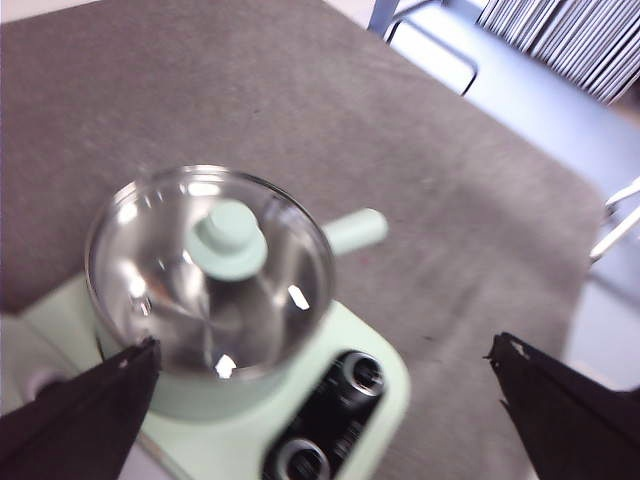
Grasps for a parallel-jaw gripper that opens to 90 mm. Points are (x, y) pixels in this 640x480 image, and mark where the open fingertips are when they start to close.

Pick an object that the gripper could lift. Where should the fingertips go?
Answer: [[164, 245], [275, 278]]

